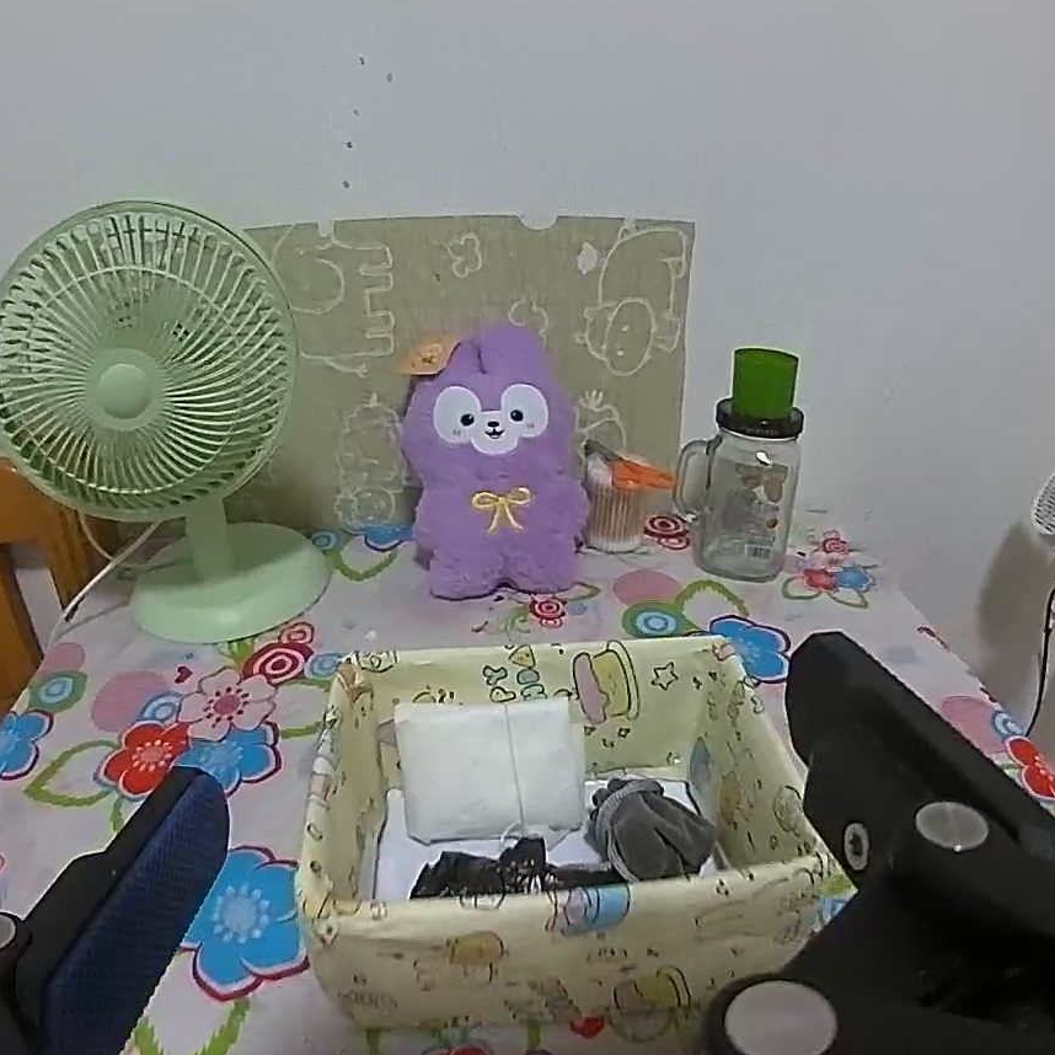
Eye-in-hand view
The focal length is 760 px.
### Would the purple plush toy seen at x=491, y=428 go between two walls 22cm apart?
yes

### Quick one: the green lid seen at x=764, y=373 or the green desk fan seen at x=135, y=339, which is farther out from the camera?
green lid

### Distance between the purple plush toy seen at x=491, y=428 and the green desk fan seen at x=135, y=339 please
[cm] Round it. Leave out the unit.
28

